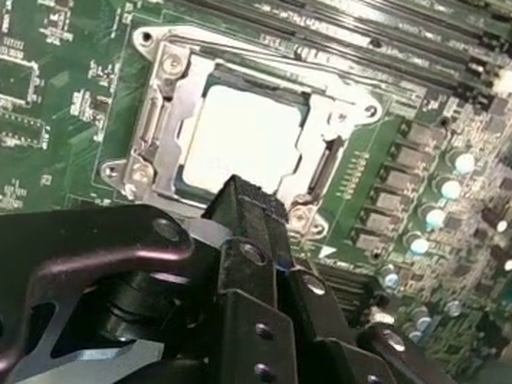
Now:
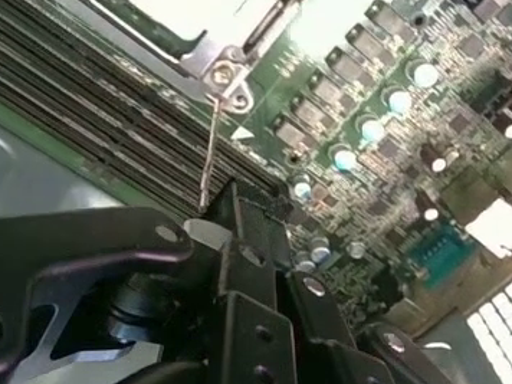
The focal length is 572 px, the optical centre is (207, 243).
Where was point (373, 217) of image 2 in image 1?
[458, 279]
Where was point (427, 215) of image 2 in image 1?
[506, 266]
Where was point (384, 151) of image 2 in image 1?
[450, 226]
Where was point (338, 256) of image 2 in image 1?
[439, 318]
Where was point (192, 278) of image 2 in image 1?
on the gripper
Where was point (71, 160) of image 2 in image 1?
hidden
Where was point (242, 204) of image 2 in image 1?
on the gripper
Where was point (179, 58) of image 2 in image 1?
hidden
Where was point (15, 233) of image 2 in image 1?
on the gripper
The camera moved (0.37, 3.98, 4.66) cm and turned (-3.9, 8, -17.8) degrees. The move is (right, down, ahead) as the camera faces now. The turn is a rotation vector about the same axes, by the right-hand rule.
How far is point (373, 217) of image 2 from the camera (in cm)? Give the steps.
Match in image 1: (458, 279)
Lens distortion: small
Without the rotation = (458, 279) rotated by (3.9, -8, 17.8) degrees = (352, 299)
Shift in y = 299 - 217 = 82 px
Pixels from centre = 299 - 243 = 56 px
Depth = (focal length * move down - pixels from centre * move ahead) / shift = (572 * 3.98 - 56 * 4.66) / 82 = (2276.56 - 260.96) / 82 = 2015.6 / 82 = 24.6 cm
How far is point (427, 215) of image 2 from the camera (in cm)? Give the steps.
Match in image 1: (506, 266)
Lens distortion: small
Without the rotation = (506, 266) rotated by (3.9, -8, 17.8) degrees = (397, 300)
Shift in y = 300 - 215 = 85 px
Pixels from centre = 300 - 243 = 57 px
Depth = (focal length * move down - pixels from centre * move ahead) / shift = (572 * 3.98 - 57 * 4.66) / 85 = (2276.56 - 265.62) / 85 = 2010.94 / 85 = 23.7 cm
